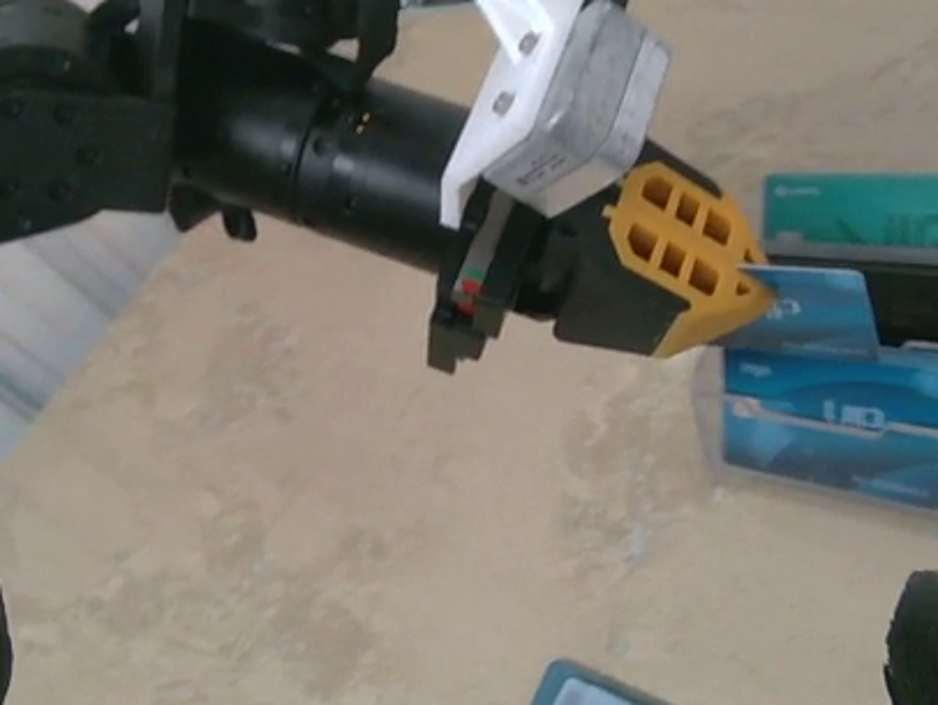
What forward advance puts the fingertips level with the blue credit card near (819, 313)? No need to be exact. Close to 8 inches.
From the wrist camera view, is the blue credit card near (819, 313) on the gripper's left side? No.
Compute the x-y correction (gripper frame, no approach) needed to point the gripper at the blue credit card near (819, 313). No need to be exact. Move 5 inches to the right and 3 inches down.
